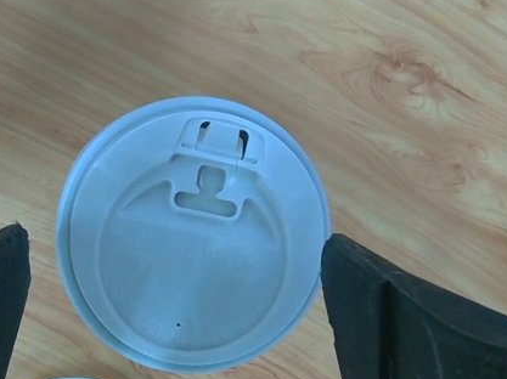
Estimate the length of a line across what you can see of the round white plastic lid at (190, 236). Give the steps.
Real size ≈ 8.5 cm
Endpoints: (165, 370), (217, 99)
Apparent size = √((217 - 165)² + (370 - 99)²) = 276 px
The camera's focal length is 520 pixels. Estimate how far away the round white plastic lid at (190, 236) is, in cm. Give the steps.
Depth = focal length × real size / apparent size = 520 × 8.5 / 276 = 16.0 cm
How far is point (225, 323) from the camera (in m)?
0.16
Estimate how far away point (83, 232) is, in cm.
15.6
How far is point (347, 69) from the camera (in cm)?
27.1
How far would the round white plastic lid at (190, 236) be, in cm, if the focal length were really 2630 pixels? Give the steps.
Depth = focal length × real size / apparent size = 2630 × 8.5 / 276 = 81.0 cm
